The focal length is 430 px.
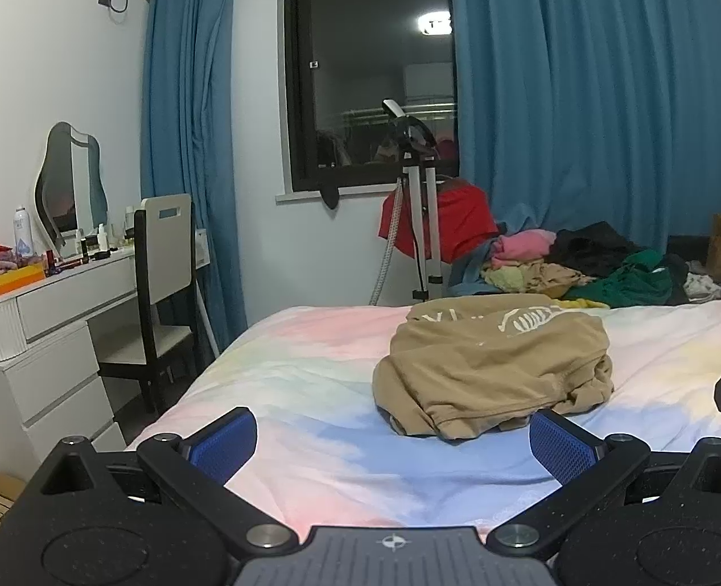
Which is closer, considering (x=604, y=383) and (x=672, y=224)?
(x=604, y=383)

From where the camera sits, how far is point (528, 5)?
4.523 feet

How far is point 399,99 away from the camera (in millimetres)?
1792

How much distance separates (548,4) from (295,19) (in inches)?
46.57

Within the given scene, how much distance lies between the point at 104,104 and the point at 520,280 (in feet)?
6.228

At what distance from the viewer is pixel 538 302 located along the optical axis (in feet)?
2.004

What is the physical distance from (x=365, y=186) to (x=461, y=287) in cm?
63.3

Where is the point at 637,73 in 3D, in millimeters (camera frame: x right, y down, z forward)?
(1164, -971, 1363)

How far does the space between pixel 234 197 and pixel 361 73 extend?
2.701 ft

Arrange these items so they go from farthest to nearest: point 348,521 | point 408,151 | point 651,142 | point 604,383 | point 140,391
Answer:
point 140,391, point 651,142, point 408,151, point 604,383, point 348,521

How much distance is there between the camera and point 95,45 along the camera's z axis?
1.379 metres

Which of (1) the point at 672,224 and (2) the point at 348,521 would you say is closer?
(2) the point at 348,521

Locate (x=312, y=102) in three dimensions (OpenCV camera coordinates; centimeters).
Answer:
(-24.1, -90.8, 187.6)

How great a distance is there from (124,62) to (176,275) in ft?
3.843

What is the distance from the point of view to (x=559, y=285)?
1246 millimetres

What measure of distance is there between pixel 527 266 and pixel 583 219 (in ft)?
1.405

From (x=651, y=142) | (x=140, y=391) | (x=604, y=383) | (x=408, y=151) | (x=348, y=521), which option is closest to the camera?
(x=348, y=521)

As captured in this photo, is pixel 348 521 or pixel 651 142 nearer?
pixel 348 521

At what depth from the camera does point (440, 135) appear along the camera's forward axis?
177.3 centimetres

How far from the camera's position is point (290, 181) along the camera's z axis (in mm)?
1871

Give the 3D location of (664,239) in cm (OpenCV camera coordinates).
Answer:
(130.4, -24.4, 148.5)

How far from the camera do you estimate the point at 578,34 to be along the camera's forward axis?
54.65 inches

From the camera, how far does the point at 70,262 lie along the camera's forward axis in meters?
1.149
